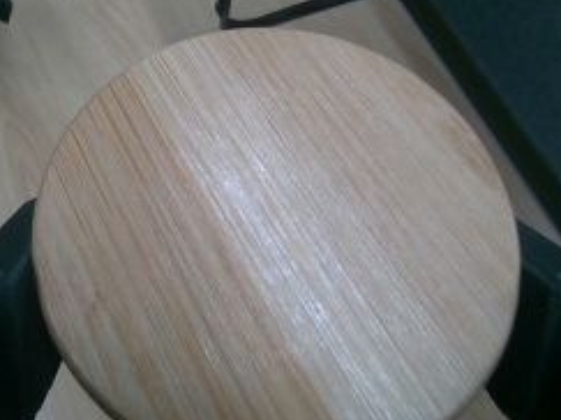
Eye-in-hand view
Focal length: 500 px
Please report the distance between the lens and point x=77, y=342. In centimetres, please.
It's 6.1 cm away.

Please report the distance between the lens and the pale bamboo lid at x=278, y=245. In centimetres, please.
It's 6.8 cm away.

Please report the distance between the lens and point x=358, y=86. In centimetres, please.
It's 8.1 cm away.

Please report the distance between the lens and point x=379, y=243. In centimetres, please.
It's 7.0 cm away.

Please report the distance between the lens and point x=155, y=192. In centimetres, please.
It's 6.9 cm away.

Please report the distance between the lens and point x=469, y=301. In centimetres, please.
It's 6.9 cm away.

